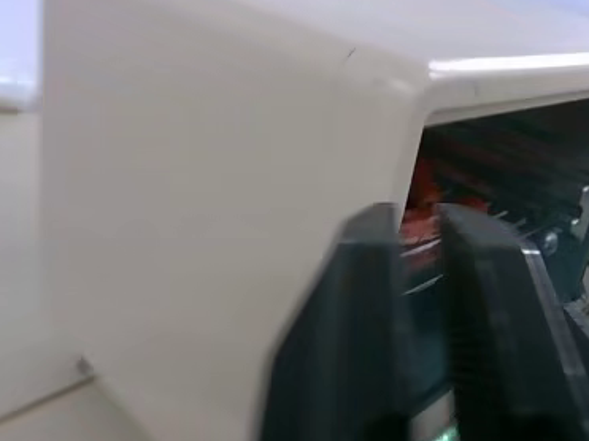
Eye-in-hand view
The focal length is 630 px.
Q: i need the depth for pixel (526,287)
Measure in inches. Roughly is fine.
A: 3 inches
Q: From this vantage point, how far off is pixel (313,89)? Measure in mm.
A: 151 millimeters
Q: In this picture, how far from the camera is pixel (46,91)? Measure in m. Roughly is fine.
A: 0.24 meters
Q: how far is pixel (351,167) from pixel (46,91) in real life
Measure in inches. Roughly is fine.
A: 6 inches
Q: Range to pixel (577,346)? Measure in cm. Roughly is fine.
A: 6 centimeters
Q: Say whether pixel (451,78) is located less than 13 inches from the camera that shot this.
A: Yes
